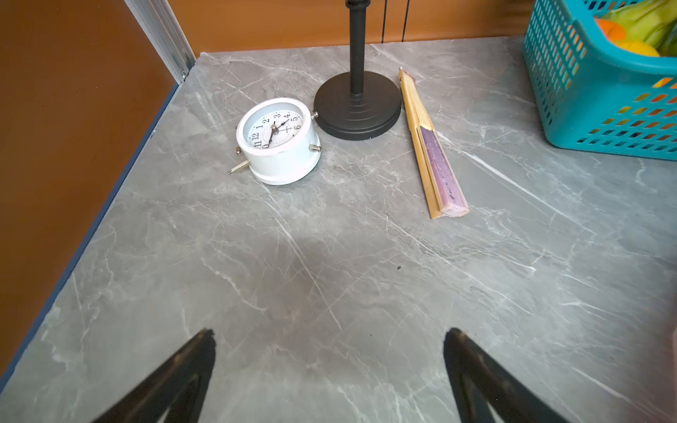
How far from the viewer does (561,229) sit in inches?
8.51

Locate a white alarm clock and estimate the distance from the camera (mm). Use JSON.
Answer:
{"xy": [279, 139], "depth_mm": 247}

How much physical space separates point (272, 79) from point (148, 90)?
0.667ft

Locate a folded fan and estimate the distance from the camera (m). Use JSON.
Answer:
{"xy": [435, 161], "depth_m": 0.243}

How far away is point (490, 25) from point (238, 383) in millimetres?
570

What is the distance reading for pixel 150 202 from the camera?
0.899 feet

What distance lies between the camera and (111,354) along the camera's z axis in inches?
7.81

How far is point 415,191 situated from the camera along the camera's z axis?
249 millimetres

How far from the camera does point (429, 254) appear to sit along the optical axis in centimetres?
21.6

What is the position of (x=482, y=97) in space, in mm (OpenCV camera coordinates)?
(199, -134, 308)

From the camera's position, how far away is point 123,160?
0.323 metres

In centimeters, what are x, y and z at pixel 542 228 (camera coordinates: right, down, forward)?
(19.5, 1.9, 21.8)

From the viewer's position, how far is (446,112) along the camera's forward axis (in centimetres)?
30.1

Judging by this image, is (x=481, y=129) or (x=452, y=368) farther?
(x=481, y=129)

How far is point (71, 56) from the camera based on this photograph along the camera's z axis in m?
0.280

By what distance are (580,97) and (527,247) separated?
132 millimetres

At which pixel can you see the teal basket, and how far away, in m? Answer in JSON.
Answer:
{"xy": [586, 92], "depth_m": 0.202}

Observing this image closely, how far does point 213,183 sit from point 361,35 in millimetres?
223

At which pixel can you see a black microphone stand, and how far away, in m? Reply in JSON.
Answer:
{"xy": [357, 106], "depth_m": 0.295}

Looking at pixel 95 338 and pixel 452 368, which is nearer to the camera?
pixel 452 368

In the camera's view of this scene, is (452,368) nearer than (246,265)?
Yes
